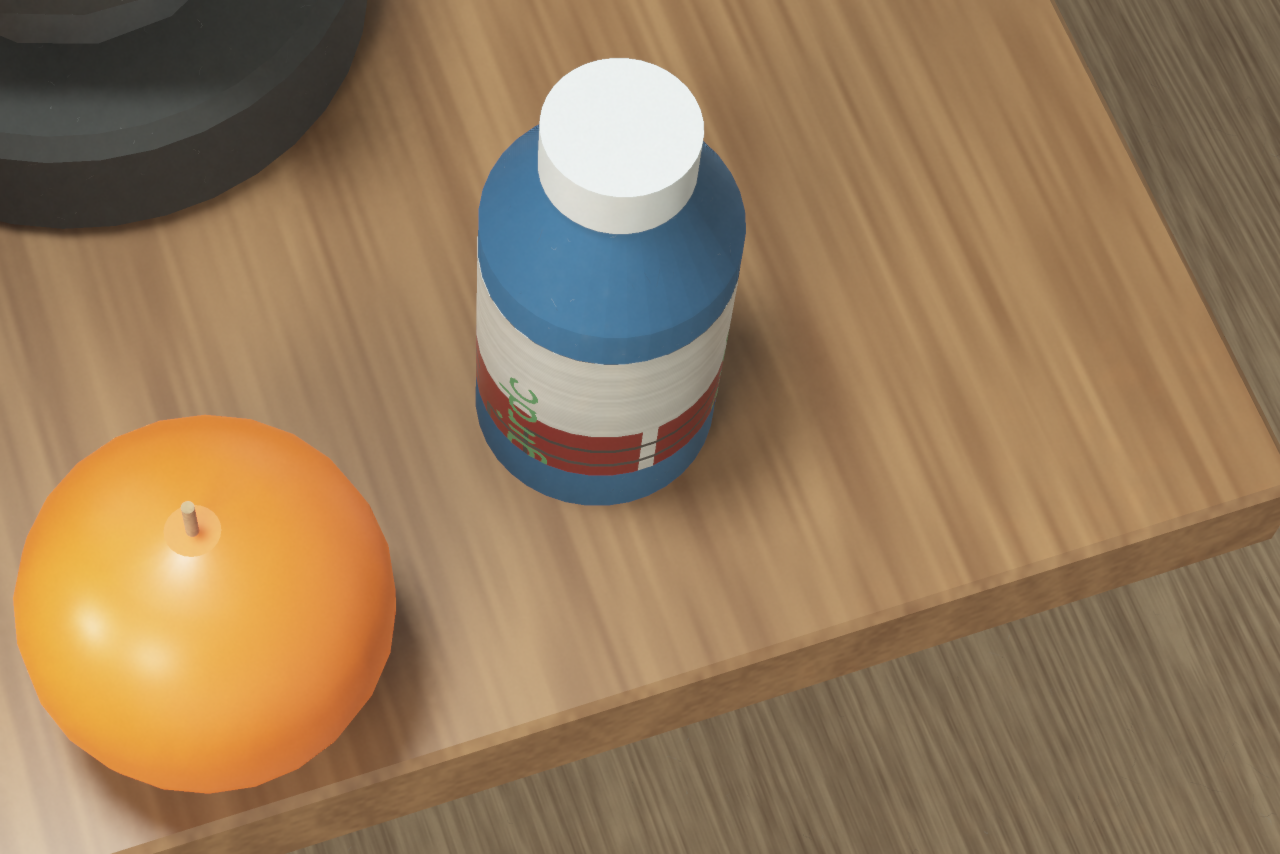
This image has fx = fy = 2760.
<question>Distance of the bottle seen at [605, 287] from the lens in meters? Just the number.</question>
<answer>0.514</answer>
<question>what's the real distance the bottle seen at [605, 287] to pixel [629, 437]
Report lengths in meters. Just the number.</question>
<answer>0.053</answer>
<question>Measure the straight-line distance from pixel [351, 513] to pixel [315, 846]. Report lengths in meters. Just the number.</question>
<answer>0.908</answer>
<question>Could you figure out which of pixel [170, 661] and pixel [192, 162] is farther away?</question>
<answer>pixel [192, 162]</answer>
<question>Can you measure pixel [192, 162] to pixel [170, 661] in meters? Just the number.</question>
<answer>0.138</answer>
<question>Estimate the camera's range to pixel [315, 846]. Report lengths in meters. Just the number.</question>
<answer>1.402</answer>
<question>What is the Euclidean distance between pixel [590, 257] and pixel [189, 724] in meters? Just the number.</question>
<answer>0.113</answer>
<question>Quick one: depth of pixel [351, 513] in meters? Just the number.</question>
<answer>0.523</answer>
